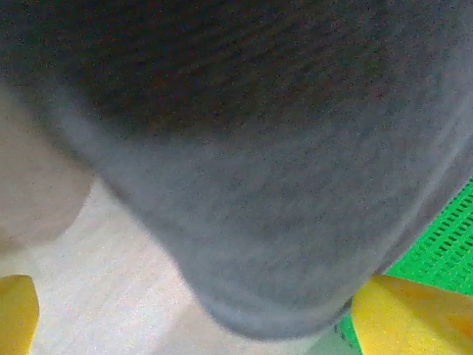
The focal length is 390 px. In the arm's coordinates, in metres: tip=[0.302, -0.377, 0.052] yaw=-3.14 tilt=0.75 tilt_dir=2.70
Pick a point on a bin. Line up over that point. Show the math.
Bin: at (461, 228)
Where the gripper would land: (126, 220)
Error right in the picture ≈ 0.304 m
Error up in the picture ≈ -0.211 m
Picture right, in the arm's axes = (cos(yaw), sin(yaw)) = (cos(-3.14), sin(-3.14)) = (-1.000, -0.002)
Picture up, in the arm's axes = (-sin(yaw), cos(yaw)) = (0.002, -1.000)
Move = error right × picture right + error up × picture up = 0.304 × (-1.000, -0.002) + (-0.211) × (0.002, -1.000) = (-0.304, 0.210) m
Target = tip + move = (0.302, -0.377) + (-0.304, 0.210) = (-0.002, -0.167) m
Length of the move = √((-0.304)² + 0.210²) = 0.369 m
Already lined up (within 0.02 m)? 0.369 ≥ 0.02, so no
